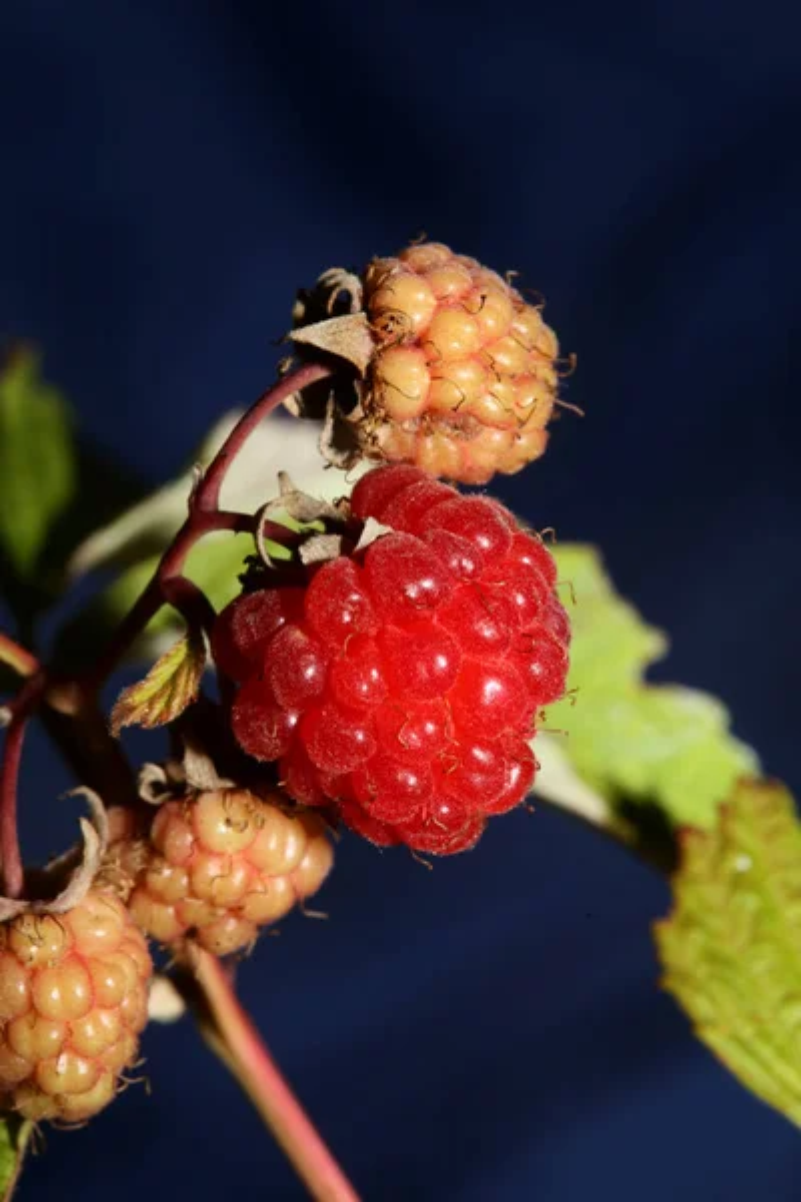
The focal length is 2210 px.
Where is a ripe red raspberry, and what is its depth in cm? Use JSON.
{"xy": [405, 668], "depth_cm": 9.4}
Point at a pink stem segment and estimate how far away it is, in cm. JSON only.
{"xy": [203, 519], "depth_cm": 10.0}
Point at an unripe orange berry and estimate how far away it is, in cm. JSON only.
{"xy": [453, 367], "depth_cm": 10.1}
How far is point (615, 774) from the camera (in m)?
0.15
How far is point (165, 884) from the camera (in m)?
0.10
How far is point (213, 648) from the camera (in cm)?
9.9
